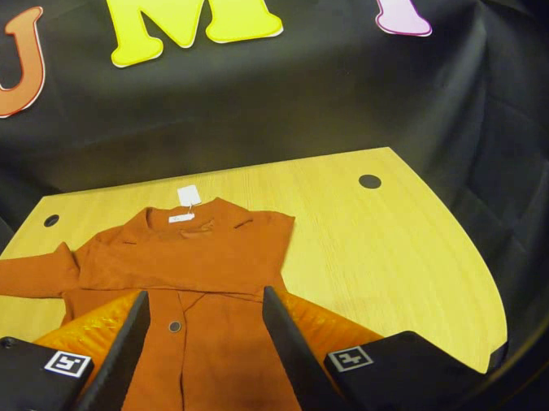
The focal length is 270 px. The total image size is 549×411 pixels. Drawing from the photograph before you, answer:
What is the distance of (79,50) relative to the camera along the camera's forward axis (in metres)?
0.345

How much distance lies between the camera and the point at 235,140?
61.7 cm

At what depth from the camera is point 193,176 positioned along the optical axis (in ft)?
2.250

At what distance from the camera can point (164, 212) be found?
56.4cm

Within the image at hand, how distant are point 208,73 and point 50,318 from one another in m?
0.665

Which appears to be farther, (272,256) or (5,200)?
(5,200)

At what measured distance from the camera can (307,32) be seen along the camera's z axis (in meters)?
0.443

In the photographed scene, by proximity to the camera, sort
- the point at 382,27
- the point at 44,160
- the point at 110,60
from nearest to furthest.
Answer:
the point at 110,60 → the point at 382,27 → the point at 44,160

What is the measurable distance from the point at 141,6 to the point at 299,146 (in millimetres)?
540

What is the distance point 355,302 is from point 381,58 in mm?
589

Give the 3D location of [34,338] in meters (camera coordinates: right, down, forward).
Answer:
(-0.419, 0.315, 0.275)

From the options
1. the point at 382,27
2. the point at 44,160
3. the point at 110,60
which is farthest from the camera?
the point at 44,160

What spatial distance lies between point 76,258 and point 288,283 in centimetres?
44.8

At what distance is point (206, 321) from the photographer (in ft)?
1.208

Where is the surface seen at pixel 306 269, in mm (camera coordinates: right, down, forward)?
(60, 126, 450)

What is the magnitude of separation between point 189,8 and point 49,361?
600 mm

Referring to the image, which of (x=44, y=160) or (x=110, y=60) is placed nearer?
(x=110, y=60)

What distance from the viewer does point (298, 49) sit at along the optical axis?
46.8cm

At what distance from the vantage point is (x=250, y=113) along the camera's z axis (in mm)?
567

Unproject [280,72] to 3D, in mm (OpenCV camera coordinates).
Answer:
(30, -321, 503)

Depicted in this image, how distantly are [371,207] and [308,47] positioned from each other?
1.350 ft

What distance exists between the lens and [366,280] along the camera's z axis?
1.381 ft

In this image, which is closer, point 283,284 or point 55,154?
point 283,284
